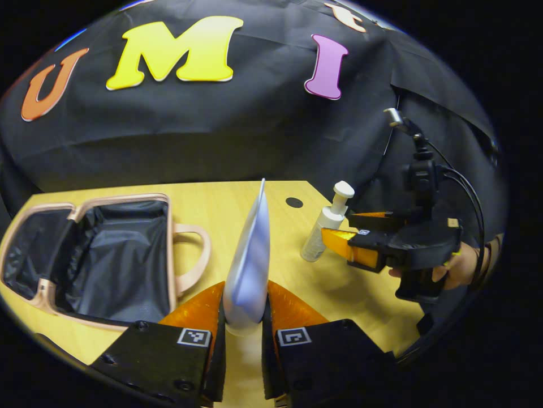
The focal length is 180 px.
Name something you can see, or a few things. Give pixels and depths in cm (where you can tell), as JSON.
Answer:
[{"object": "table", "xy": [220, 207], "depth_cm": 44.5}, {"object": "small beige suitcase", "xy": [167, 249], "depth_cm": 22.9}, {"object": "pale squeeze tube", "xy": [253, 249]}, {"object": "pump bottle", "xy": [327, 222], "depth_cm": 29.2}]

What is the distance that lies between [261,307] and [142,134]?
1.669 feet

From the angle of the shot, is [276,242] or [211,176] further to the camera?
[211,176]

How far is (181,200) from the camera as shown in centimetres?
43.0

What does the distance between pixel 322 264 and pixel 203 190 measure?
1.269ft

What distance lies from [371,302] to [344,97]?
691 millimetres

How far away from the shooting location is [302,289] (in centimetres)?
30.0

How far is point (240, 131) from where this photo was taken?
46.8cm

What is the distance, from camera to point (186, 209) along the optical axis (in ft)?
1.331

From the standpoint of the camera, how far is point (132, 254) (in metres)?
0.243

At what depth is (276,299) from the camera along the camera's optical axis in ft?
0.338

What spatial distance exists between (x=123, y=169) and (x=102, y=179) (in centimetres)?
8.9

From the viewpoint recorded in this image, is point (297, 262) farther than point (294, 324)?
Yes

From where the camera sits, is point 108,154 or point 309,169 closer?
point 108,154

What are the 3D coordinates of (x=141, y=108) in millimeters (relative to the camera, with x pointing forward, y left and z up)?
(308, 322, 287)

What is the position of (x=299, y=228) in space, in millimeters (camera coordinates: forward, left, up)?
(447, -72, -69)

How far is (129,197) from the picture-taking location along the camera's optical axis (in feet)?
0.955

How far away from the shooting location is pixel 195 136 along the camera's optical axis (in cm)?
42.6
